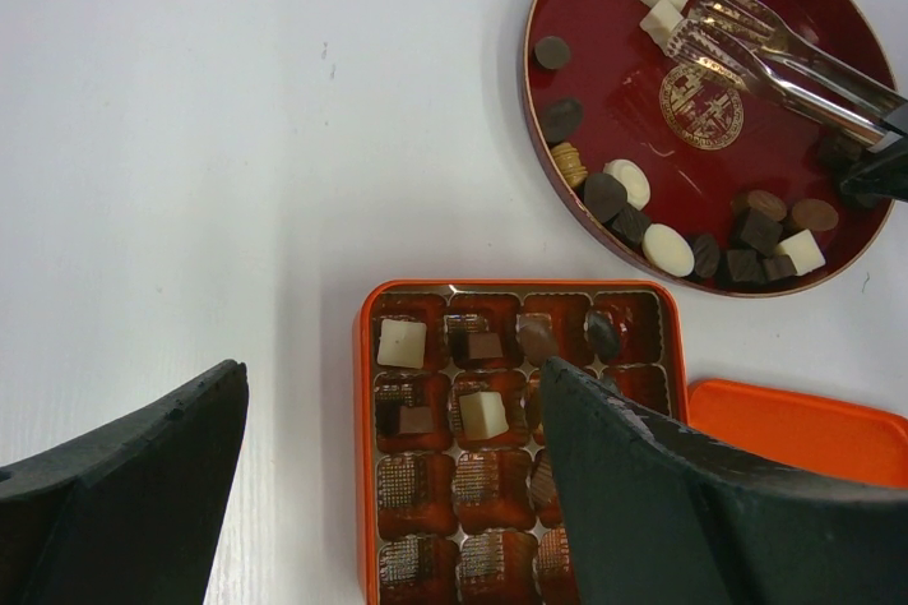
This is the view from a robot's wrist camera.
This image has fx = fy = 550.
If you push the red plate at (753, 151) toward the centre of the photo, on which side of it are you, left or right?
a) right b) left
a)
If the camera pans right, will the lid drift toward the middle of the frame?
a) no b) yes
b)
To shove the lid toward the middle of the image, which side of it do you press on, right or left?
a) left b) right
b)
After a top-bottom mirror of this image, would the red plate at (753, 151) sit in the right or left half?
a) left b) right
b)
